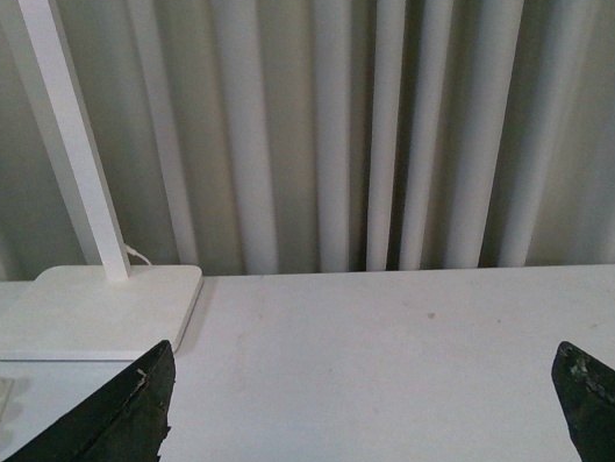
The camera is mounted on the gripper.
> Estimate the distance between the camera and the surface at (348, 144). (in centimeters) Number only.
56.3
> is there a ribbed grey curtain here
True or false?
true
